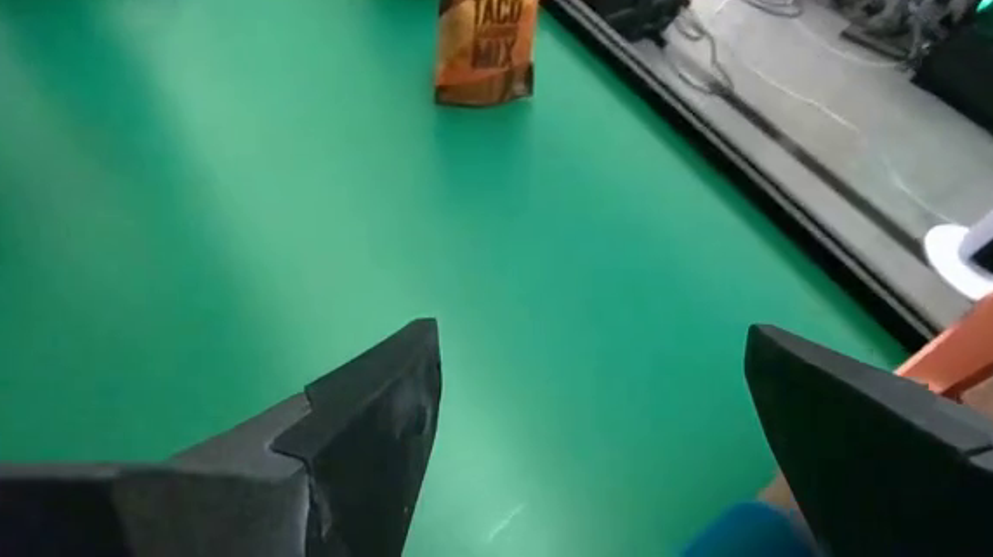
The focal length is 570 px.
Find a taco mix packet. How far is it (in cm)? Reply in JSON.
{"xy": [488, 19], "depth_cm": 37.6}
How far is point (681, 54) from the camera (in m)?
2.250
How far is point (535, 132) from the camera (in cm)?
42.8
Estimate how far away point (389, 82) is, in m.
0.434
